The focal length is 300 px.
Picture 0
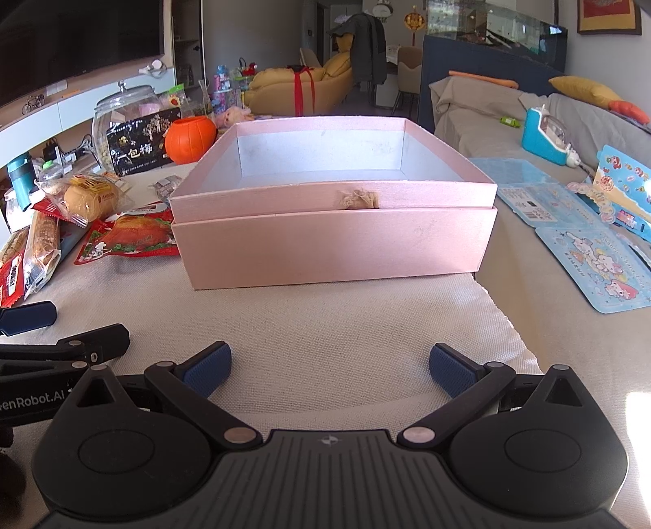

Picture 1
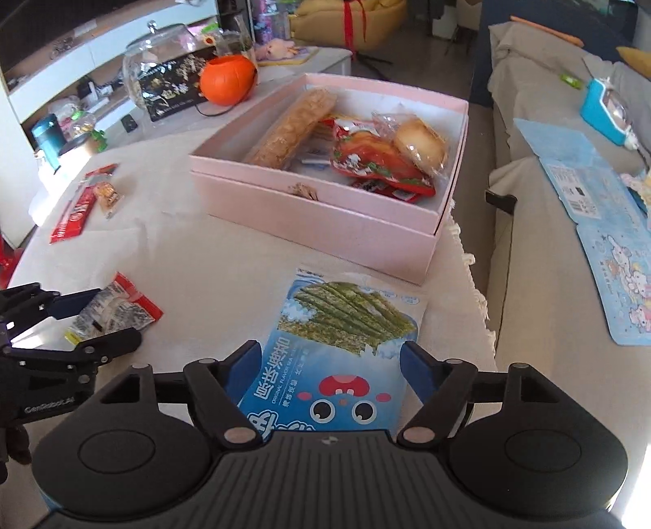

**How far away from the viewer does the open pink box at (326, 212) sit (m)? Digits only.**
0.193

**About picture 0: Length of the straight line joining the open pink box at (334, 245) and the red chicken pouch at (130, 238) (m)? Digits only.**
0.169

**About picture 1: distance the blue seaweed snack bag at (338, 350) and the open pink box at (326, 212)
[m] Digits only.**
0.088

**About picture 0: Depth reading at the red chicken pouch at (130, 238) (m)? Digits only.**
0.210

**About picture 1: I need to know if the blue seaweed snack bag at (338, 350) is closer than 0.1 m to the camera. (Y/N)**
N

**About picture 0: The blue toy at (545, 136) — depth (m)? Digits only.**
0.719

